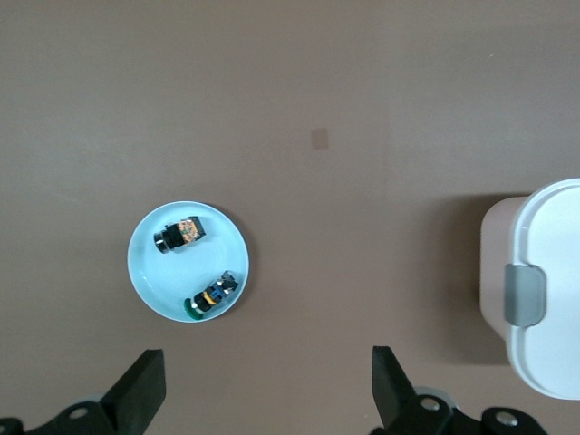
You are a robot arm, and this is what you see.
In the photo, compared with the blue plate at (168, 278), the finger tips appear lower.
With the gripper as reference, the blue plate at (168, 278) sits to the left.
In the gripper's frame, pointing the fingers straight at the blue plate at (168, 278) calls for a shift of 18.5 centimetres to the left and 6.0 centimetres down.
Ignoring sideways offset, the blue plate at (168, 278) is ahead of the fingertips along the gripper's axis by 37.7 centimetres.
